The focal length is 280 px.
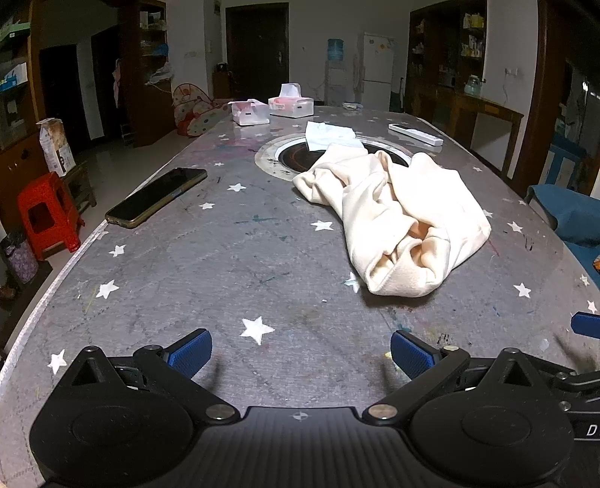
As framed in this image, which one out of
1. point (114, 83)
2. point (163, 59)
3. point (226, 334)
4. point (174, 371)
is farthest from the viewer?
point (163, 59)

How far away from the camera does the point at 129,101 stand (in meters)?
2.61

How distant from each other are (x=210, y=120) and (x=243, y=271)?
3.40m

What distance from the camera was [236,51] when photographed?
3.58m

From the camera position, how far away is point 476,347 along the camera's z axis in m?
0.18

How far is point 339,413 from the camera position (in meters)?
0.06

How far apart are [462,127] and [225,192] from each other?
323.2 cm

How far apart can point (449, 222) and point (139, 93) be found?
3850mm

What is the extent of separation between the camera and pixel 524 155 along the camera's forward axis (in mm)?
1681

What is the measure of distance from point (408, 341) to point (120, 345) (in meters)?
0.20

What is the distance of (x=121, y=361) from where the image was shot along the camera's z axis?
8.3 centimetres

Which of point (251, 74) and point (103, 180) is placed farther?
point (251, 74)

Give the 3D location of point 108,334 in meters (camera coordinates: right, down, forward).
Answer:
(-0.159, 0.058, 0.185)

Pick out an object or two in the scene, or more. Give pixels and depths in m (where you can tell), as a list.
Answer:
- red stool [47,214]
- round dark inset [289,156]: 0.484 m
- white remote [414,134]: 0.614 m
- white tissue [328,133]: 0.576 m
- cream garment [398,222]: 0.247 m
- dark phone [158,197]: 0.343 m

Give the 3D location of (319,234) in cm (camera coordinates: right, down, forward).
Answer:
(1.8, -3.1, 28.9)

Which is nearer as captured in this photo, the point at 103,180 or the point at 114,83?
the point at 103,180

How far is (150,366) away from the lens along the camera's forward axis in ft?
0.26

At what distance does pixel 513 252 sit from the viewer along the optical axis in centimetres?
27.1
